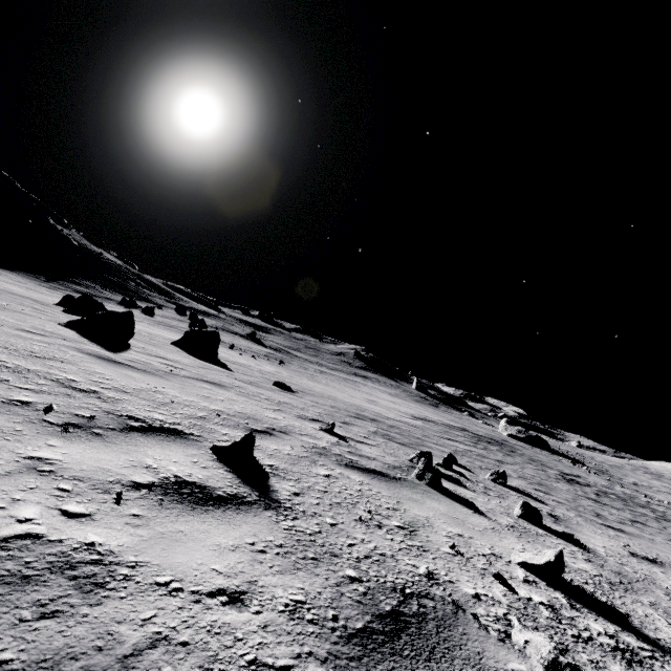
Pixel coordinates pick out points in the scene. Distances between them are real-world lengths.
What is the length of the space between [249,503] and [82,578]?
3.17 feet

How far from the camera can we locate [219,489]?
6.48 ft

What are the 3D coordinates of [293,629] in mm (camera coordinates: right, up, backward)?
(-140, -966, -1103)

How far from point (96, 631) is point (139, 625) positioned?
0.34ft

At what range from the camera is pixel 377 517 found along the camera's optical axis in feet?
7.93

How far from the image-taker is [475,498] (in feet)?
14.3

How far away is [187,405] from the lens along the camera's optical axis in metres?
3.86

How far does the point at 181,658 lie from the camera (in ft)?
2.87

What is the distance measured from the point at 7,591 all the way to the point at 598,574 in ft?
13.1

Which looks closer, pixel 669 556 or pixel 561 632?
pixel 561 632

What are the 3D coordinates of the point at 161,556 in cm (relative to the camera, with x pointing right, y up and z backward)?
(-64, -81, -123)

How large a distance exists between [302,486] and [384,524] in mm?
638

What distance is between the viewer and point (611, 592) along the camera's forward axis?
8.34ft

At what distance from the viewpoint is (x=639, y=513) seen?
1312 cm

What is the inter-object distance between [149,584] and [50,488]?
27.7 inches

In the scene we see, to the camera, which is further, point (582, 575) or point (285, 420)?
point (285, 420)

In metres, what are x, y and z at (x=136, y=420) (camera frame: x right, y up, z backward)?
(-1.59, -0.68, -2.68)

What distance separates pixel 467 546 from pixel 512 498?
12.3 feet

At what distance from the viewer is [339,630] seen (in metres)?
1.17

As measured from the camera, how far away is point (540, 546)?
313 centimetres

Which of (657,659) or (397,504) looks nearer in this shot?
(657,659)

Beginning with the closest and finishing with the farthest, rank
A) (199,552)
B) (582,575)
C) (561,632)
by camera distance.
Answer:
(199,552) → (561,632) → (582,575)

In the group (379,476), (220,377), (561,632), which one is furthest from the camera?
(220,377)
